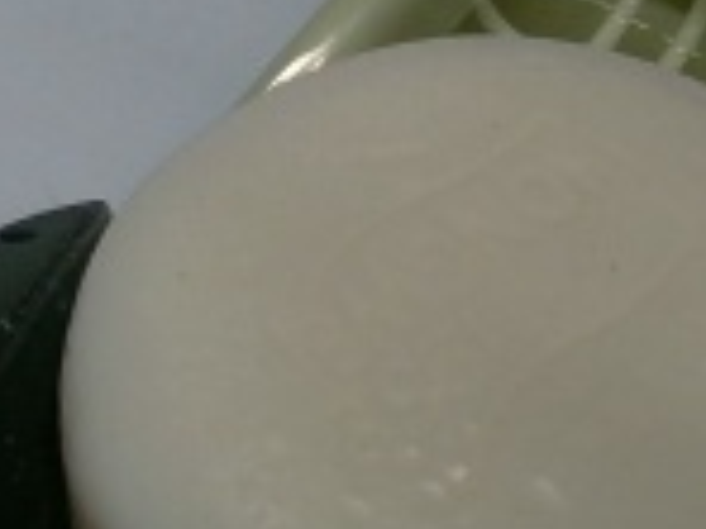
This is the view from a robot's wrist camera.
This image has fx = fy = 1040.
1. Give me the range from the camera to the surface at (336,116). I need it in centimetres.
8.0
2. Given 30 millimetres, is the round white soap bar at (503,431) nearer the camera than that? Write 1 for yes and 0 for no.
0
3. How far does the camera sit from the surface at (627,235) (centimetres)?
7.3
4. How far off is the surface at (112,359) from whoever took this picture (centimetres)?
7.2
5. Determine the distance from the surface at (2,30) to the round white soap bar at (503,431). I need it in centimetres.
12.4
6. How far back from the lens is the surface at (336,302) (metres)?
0.072
